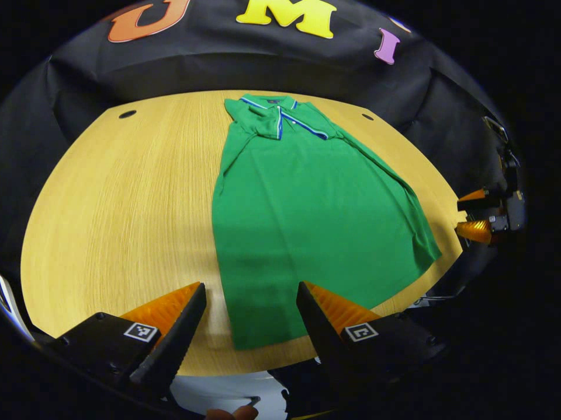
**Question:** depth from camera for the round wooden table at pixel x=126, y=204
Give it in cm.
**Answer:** Approximately 16.6 cm.

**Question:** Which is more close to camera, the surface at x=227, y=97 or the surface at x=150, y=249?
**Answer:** It's the surface at x=150, y=249.

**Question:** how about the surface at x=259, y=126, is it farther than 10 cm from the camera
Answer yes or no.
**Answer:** yes

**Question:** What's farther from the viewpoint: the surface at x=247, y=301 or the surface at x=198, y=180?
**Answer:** The surface at x=198, y=180 sits farther back.

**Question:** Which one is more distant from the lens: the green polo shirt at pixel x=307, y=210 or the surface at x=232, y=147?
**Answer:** The surface at x=232, y=147, by depth.

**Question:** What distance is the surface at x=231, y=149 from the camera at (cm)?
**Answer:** I'd say 25.7 cm.

